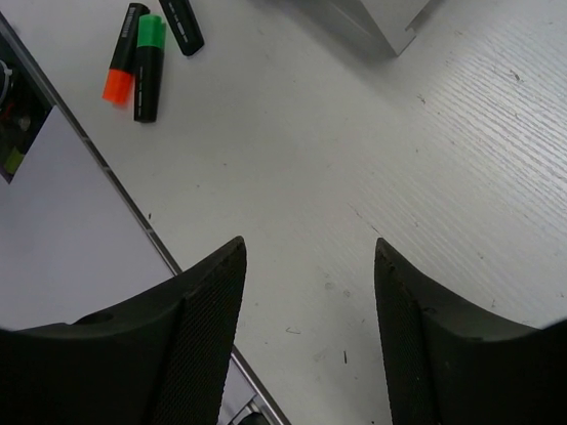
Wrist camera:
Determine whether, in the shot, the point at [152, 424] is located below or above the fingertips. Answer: Below.
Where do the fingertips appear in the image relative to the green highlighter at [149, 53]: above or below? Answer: Below.
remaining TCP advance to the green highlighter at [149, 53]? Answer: Approx. 0.277 metres.
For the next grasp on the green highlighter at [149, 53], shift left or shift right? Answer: Left.
